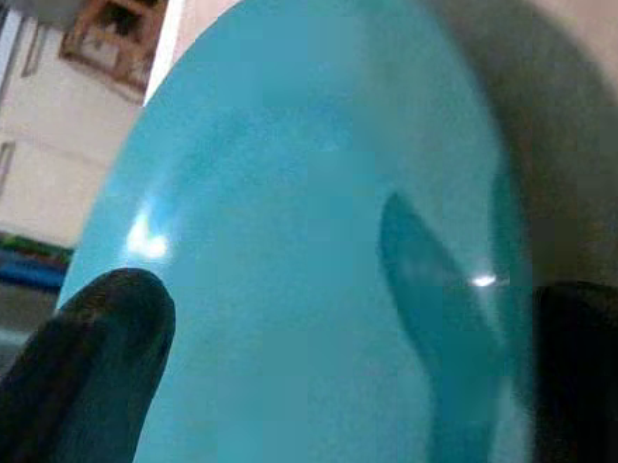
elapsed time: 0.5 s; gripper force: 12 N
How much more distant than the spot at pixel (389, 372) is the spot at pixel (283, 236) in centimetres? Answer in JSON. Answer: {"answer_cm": 4.7}
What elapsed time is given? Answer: 0.5 s
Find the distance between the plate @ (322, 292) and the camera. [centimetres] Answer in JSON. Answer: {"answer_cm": 14.2}
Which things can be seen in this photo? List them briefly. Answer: turquoise plate, dark gripper fingers, pale surface, white drawers with handles
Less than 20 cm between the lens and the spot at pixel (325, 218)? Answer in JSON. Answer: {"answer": true}
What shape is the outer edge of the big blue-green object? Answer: rounded, like an oval
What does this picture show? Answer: A close-up from a gripper camera shows a glossy turquoise plate between two dark gripper fingers, with blurry pale drawers in the background.
